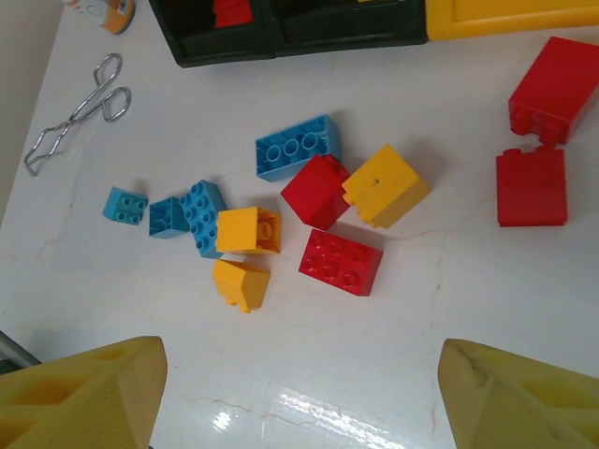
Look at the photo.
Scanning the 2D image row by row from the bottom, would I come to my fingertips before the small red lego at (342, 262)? yes
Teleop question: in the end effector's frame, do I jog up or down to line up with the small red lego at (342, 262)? down
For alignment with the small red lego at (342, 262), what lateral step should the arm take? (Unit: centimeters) right 2.6 centimeters
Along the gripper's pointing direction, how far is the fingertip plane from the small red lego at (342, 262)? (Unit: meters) approximately 0.134 meters
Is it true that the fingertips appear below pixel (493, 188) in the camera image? yes
